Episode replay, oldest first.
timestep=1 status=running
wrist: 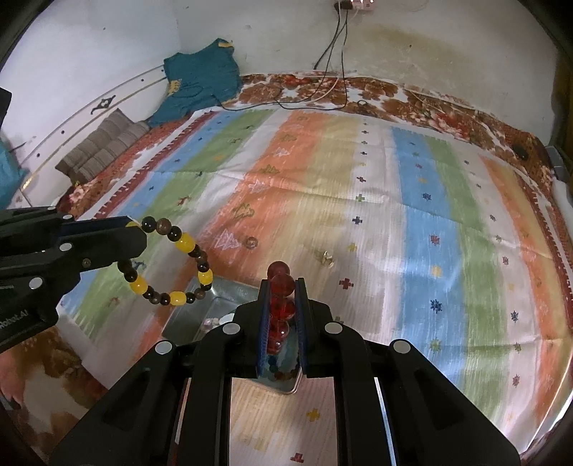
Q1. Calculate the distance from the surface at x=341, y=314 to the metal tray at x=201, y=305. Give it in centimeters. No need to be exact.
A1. The segment joining the surface at x=341, y=314 and the metal tray at x=201, y=305 has a length of 17 cm.

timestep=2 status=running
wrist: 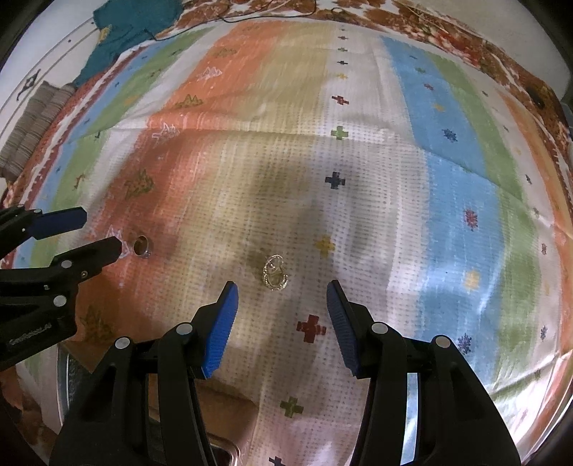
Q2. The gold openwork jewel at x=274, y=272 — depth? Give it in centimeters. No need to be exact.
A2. The camera sees the gold openwork jewel at x=274, y=272 at a depth of 15 cm.

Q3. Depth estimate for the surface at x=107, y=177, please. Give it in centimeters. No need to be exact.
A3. The surface at x=107, y=177 lies at roughly 19 cm from the camera.

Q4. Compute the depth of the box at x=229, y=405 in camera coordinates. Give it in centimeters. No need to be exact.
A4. The z-distance from the camera to the box at x=229, y=405 is 12 cm.

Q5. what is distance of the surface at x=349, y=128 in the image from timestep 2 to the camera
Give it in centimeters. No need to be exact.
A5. Seen from the camera, the surface at x=349, y=128 in the image from timestep 2 lies at a depth of 19 cm.

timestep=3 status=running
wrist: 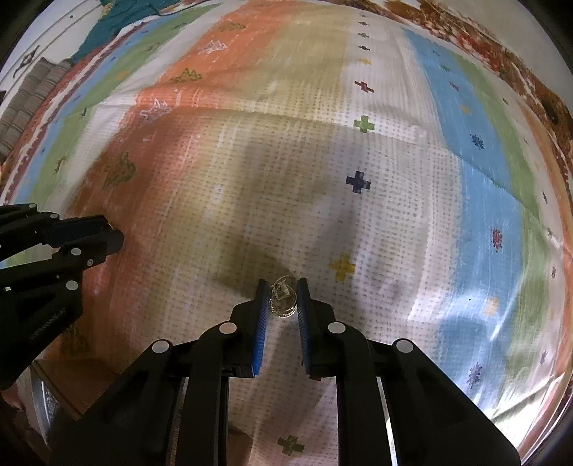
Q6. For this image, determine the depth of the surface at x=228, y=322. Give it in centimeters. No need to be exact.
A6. The distance between the lens and the surface at x=228, y=322 is 8 cm.

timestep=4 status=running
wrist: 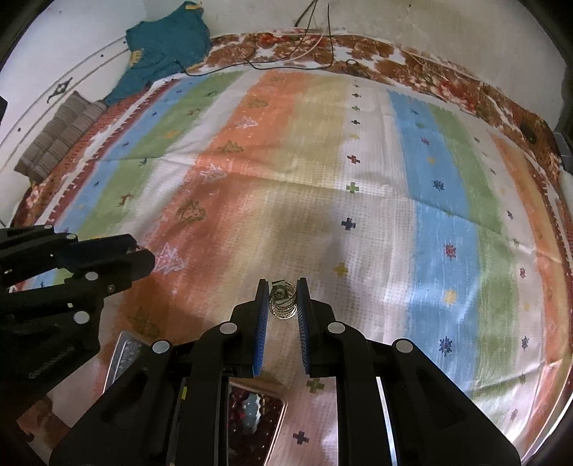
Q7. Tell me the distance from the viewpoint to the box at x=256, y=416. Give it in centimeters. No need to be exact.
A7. The z-distance from the camera to the box at x=256, y=416 is 14 cm.

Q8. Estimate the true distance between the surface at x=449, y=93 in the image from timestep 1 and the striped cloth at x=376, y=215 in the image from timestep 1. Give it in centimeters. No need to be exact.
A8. A straight line from the surface at x=449, y=93 in the image from timestep 1 to the striped cloth at x=376, y=215 in the image from timestep 1 would be 88 cm long.

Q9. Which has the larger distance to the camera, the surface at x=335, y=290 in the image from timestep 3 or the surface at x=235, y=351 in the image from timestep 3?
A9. Out of the surface at x=335, y=290 in the image from timestep 3 and the surface at x=235, y=351 in the image from timestep 3, the one further from the camera is the surface at x=335, y=290 in the image from timestep 3.

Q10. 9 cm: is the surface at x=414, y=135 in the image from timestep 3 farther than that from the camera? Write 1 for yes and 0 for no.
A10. 1

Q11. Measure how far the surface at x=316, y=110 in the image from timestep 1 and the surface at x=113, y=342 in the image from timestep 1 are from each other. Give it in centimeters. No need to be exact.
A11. Between the surface at x=316, y=110 in the image from timestep 1 and the surface at x=113, y=342 in the image from timestep 1, the distance is 79 cm.

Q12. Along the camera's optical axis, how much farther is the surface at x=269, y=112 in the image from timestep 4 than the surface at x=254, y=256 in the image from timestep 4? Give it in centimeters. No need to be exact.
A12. The distance from the camera to the surface at x=269, y=112 in the image from timestep 4 minus the distance to the surface at x=254, y=256 in the image from timestep 4 comes out to 13 cm.

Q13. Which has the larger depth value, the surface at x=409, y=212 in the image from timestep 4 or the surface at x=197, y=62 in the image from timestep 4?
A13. Between the surface at x=409, y=212 in the image from timestep 4 and the surface at x=197, y=62 in the image from timestep 4, the greater distance from the camera belongs to the surface at x=197, y=62 in the image from timestep 4.

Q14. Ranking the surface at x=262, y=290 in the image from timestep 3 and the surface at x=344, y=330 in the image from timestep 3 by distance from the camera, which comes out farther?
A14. Between the surface at x=344, y=330 in the image from timestep 3 and the surface at x=262, y=290 in the image from timestep 3, the one that lies farther from the camera is the surface at x=262, y=290 in the image from timestep 3.

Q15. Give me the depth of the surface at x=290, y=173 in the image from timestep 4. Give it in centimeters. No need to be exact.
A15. The distance from the camera to the surface at x=290, y=173 in the image from timestep 4 comes out to 28 cm.

